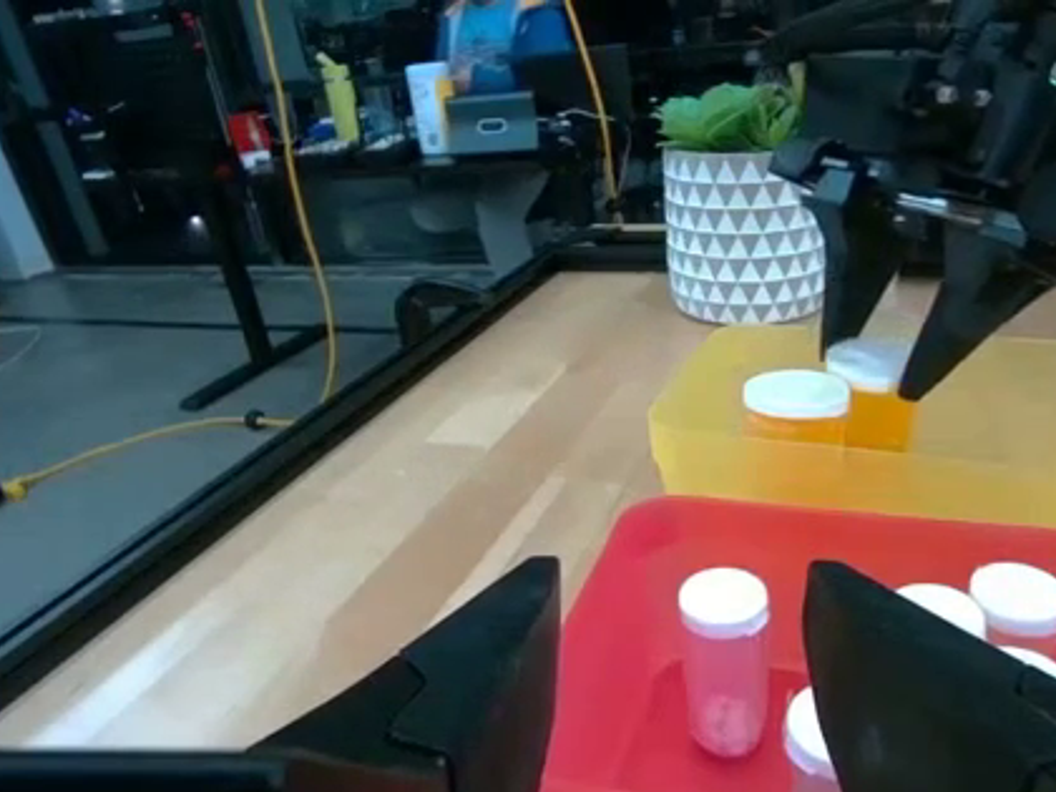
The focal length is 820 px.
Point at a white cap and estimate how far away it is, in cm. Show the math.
Pixel: (720, 592)
Opposite edges: (680, 604), (768, 604)
Apparent size = 768 − 680 = 88 px
Actual size ≈ 2.6 cm
Depth = focal length × actual size ÷ apparent size = 820 × 2.6 ÷ 88 = 24.2 cm
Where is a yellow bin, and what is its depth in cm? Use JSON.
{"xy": [1049, 388], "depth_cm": 38.2}
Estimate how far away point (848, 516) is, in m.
0.269
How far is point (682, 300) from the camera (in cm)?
64.6
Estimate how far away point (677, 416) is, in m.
0.368
